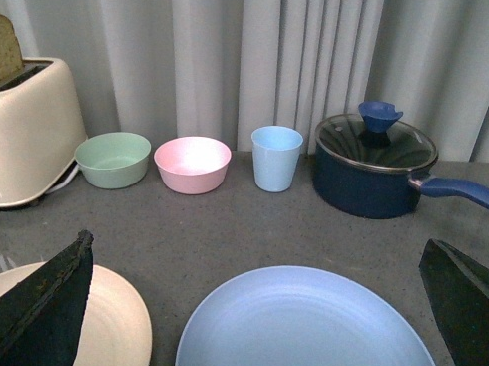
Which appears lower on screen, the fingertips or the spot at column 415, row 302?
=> The spot at column 415, row 302
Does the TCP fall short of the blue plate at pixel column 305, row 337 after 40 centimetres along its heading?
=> No
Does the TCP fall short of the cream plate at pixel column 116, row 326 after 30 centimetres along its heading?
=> No
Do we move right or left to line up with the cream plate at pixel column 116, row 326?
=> Left
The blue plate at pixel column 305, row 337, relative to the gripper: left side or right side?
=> Right
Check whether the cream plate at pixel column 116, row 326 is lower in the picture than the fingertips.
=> Yes
